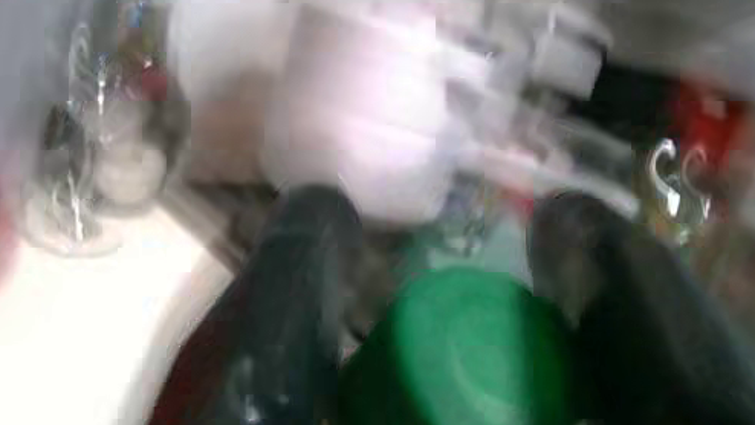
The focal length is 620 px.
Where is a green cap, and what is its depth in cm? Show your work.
Position in the image: (454, 370)
Edges: (341, 379), (578, 379)
Span in the image = 578 − 341 = 237 px
Actual span ≈ 2.9 cm
Depth = focal length × actual span ÷ span in the image = 620 × 2.9 ÷ 237 = 7.6 cm
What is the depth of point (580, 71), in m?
0.953
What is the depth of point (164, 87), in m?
0.495
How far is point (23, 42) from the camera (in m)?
0.318
